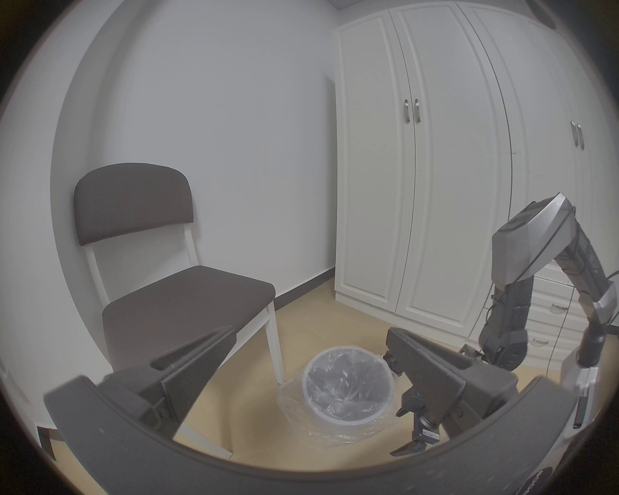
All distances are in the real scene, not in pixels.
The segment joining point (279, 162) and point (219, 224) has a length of 0.438 metres.
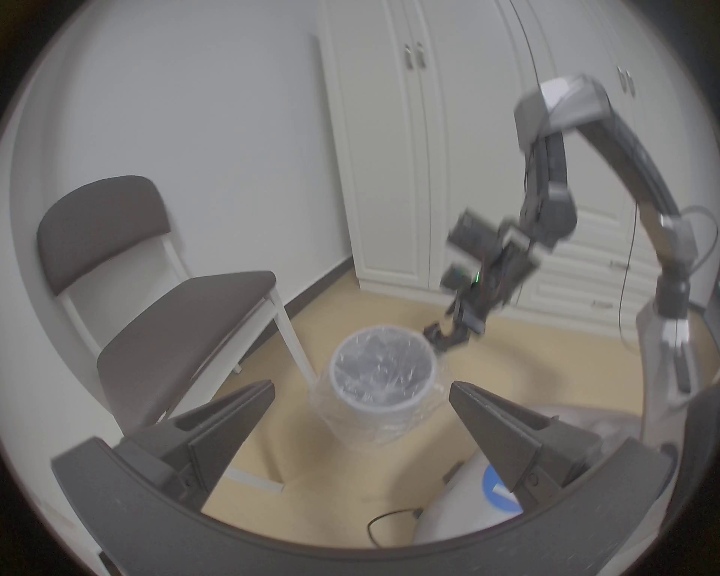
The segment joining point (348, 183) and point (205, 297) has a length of 0.731 metres.
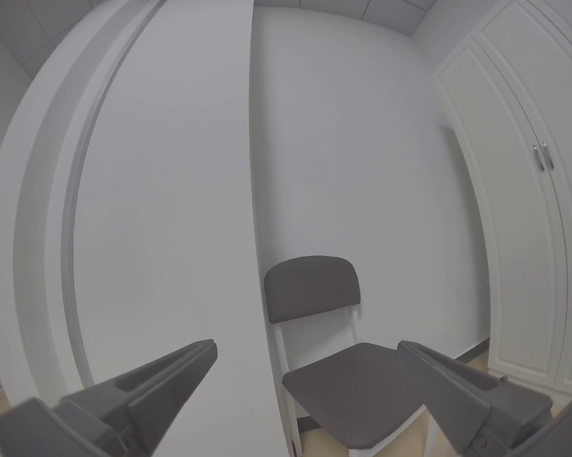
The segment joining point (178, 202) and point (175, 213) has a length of 0.031 metres.
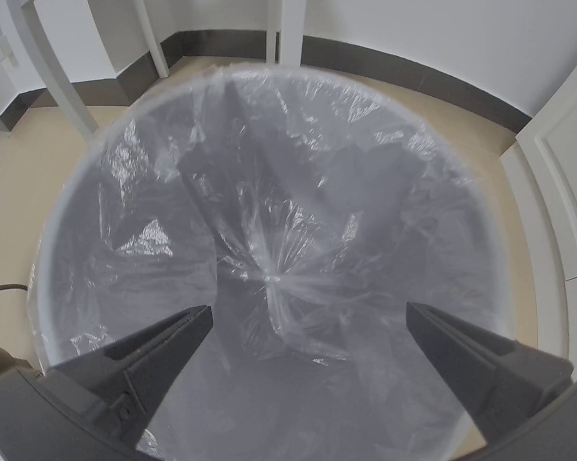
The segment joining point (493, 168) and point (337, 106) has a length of 0.623 metres.
